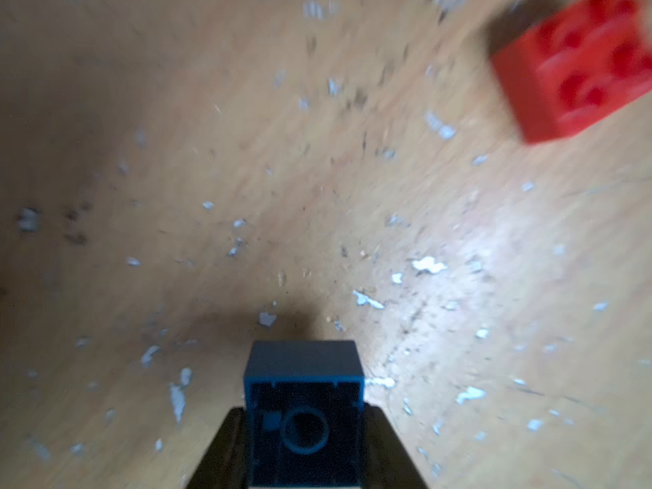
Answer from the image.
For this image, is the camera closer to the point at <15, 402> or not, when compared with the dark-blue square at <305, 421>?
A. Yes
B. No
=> B.
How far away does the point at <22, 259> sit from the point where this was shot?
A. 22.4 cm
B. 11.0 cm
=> B.
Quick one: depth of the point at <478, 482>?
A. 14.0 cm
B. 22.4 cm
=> A.
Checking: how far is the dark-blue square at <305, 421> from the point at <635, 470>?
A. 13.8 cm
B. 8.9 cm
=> A.
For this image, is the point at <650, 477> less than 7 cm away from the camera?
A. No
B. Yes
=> A.
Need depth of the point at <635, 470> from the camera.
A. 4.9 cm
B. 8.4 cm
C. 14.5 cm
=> C.
